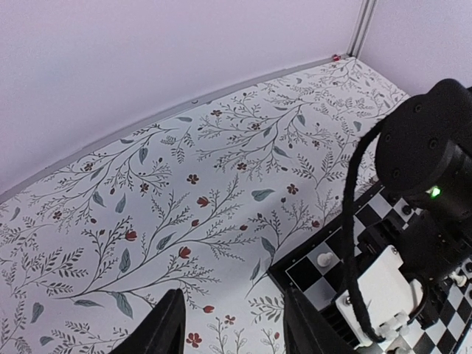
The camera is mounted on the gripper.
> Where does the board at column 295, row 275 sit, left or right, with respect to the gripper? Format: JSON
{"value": "right"}
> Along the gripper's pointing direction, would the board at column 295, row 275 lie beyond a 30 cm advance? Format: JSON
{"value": false}
